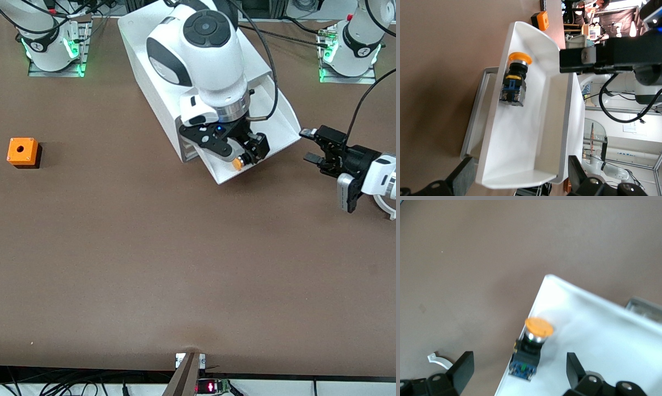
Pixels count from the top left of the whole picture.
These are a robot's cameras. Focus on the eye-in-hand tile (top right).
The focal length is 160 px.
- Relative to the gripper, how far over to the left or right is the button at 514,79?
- 19 millimeters to the left
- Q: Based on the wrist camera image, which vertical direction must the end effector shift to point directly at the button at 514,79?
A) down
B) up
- B
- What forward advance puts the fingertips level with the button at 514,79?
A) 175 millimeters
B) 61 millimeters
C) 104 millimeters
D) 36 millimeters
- C
